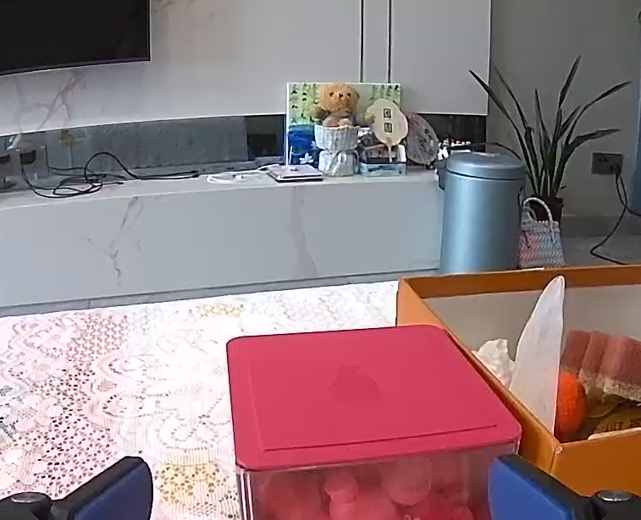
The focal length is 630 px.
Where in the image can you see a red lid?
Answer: x=368, y=393
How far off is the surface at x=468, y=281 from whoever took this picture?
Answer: 42cm
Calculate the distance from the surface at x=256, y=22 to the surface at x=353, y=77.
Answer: 37cm
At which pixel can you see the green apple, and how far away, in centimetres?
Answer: not in the image
